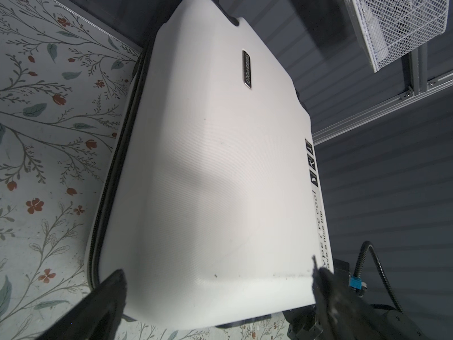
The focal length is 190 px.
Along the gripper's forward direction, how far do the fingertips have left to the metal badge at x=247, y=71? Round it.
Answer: 0.20 m
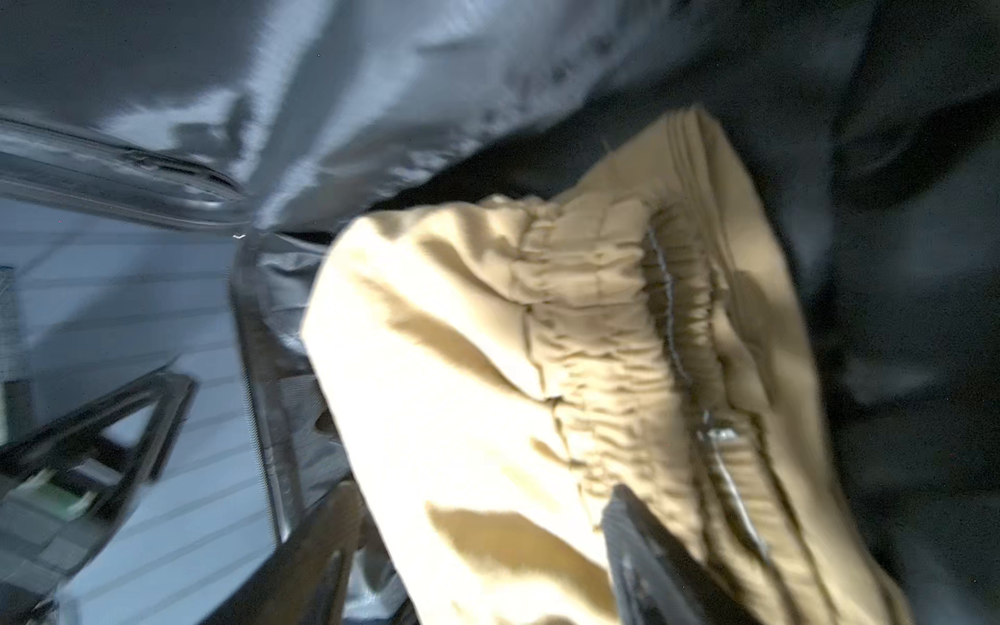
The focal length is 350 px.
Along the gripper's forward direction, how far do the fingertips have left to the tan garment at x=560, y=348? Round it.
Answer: 0.03 m
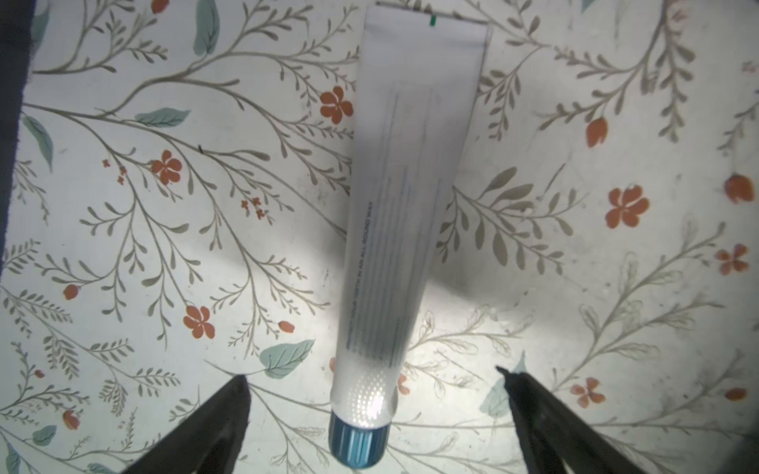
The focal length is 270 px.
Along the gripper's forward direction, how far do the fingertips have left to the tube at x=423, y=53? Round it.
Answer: 0.07 m
